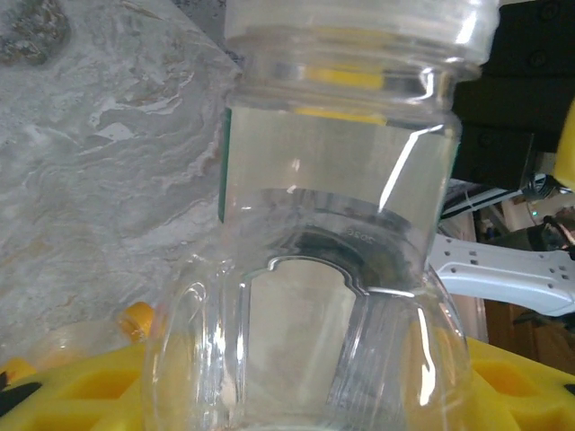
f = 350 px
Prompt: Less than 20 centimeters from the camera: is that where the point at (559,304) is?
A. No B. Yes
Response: A

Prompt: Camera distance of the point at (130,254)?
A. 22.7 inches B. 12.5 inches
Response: B

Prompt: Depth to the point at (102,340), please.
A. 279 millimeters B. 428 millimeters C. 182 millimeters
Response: A

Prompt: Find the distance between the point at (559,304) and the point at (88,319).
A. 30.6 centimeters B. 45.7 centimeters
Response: B

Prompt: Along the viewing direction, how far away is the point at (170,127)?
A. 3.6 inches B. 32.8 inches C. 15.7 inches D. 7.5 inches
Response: C

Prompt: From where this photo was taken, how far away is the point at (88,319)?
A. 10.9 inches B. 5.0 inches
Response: A

